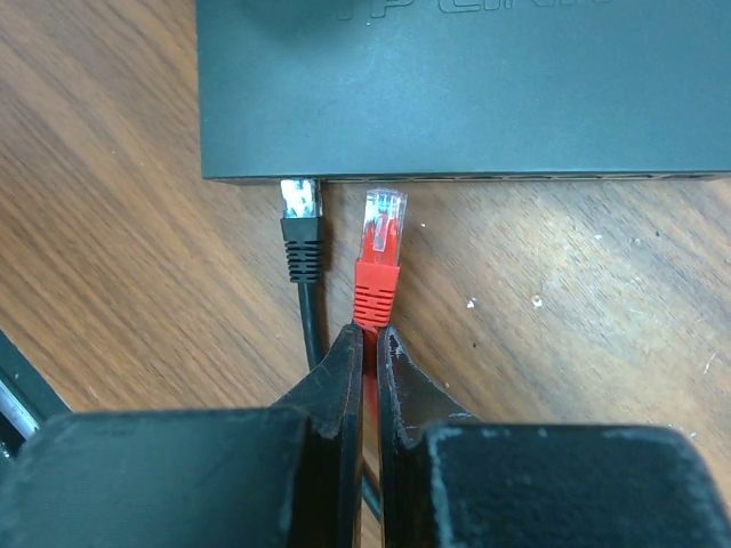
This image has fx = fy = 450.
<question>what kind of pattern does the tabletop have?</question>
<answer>it has a brown streaky wood grain pattern.</answer>
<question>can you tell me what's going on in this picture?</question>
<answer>a gripper is holding a red network cable by its plug near a dark box on a wooden surface, with a black cable beside it.</answer>
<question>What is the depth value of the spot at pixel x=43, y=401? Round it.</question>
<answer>The depth is 19 cm.</answer>
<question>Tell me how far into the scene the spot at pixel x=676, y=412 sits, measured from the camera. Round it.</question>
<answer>15 cm from the camera.</answer>
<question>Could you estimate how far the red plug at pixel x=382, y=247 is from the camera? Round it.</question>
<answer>Depth: 13 cm.</answer>
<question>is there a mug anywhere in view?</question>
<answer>no, there's no mug in view.</answer>
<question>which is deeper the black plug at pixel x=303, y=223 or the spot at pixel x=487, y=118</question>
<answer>I think the black plug at pixel x=303, y=223.</answer>
